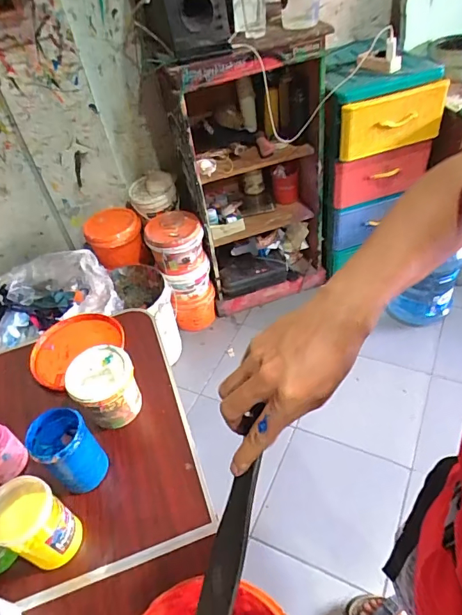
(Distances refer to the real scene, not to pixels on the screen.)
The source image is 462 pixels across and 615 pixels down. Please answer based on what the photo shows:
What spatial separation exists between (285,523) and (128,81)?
1.610 meters

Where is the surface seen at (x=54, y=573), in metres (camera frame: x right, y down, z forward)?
(-0.292, 0.441, 0.738)

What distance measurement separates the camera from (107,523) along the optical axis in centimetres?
78.8

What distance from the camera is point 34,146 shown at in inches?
64.56

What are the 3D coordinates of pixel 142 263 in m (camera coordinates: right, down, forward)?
(-0.372, -0.184, 1.868)

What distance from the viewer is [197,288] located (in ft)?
6.059

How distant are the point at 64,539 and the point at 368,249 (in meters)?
0.655

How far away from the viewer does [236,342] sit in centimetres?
190.9

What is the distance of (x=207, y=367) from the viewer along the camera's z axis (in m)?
1.924

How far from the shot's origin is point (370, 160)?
5.242 ft

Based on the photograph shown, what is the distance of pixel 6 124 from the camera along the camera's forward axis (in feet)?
5.169

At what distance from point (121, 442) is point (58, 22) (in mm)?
1326

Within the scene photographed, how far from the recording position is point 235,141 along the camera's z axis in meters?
1.642

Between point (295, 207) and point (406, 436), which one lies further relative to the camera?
point (295, 207)

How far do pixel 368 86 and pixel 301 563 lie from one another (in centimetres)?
149.9

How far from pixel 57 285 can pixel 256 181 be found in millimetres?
921

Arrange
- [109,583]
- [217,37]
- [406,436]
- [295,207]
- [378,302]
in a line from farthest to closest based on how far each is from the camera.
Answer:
[295,207]
[406,436]
[217,37]
[109,583]
[378,302]

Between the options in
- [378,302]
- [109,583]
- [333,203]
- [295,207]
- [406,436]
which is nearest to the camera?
[378,302]

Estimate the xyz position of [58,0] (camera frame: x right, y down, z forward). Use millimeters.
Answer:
(-521, -929, 1343)

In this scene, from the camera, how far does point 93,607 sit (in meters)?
0.701

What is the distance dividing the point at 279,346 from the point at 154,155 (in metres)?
1.697

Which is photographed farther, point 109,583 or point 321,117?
point 321,117

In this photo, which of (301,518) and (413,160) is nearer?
(301,518)
